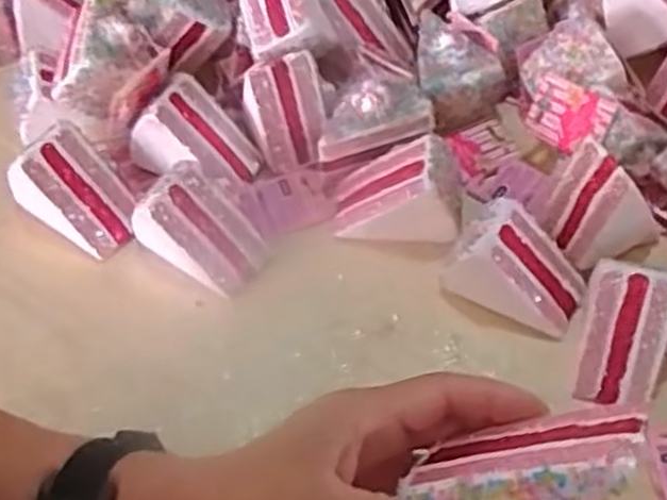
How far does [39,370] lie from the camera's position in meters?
0.60

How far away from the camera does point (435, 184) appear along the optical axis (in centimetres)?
57.3

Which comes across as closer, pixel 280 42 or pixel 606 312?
pixel 606 312

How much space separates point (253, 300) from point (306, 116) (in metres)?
0.14

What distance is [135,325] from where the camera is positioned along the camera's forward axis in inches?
23.74

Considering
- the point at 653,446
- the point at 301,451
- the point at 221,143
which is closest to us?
the point at 301,451

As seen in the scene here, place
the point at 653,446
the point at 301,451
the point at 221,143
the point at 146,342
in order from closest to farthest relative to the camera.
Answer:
1. the point at 301,451
2. the point at 653,446
3. the point at 146,342
4. the point at 221,143

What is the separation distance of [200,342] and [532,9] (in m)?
0.36

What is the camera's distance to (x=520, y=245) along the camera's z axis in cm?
55.1

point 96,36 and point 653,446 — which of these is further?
point 96,36

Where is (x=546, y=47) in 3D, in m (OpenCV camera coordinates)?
(0.161, -0.154, 0.639)

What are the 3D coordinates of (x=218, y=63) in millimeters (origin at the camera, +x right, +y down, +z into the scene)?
(-92, -150, 690)

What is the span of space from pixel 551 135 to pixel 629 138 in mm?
58

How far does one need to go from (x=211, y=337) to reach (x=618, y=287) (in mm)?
272

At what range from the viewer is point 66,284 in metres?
0.63

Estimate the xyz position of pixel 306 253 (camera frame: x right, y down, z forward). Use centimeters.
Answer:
(-1.9, 0.3, 62.0)

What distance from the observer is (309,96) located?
62.1 centimetres

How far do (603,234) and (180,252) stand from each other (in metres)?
0.29

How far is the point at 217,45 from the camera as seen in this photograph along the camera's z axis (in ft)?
2.17

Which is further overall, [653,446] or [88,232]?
[88,232]

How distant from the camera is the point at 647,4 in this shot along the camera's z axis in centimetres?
64.5

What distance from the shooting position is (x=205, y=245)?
0.60 m

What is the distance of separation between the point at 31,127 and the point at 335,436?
0.43 metres
